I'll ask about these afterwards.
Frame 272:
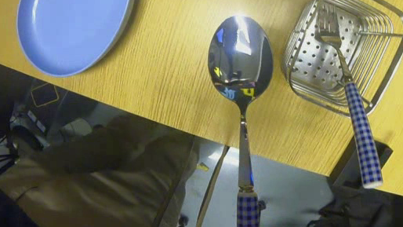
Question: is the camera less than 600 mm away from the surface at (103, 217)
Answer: Yes.

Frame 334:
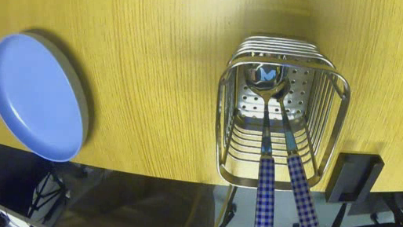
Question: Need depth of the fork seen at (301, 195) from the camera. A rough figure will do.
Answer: 157 mm.

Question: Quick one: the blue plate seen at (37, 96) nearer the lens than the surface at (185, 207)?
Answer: Yes.

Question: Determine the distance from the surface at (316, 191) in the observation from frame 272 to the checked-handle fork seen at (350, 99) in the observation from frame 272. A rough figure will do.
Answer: 1095 mm.

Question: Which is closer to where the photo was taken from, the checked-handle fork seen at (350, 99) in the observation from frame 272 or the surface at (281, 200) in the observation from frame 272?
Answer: The checked-handle fork seen at (350, 99) in the observation from frame 272.

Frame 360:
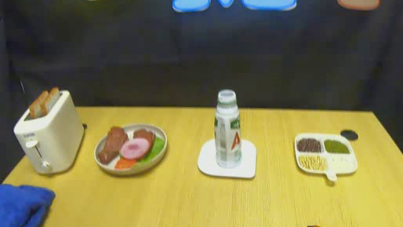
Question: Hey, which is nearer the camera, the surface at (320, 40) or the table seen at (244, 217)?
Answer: The table seen at (244, 217).

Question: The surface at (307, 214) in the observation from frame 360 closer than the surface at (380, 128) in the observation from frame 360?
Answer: Yes.

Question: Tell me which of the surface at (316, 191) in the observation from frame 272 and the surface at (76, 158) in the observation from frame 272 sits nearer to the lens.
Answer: The surface at (76, 158) in the observation from frame 272.

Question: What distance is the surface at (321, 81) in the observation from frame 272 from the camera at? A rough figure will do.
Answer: 256 mm.

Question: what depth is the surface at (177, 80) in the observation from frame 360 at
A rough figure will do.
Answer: 855 mm.

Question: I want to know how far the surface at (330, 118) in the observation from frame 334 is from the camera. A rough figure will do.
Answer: 251 mm.

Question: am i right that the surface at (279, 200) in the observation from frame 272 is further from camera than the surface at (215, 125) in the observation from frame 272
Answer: Yes.

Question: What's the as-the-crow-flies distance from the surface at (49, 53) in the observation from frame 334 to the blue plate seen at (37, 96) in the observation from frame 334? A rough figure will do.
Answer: 113 mm.

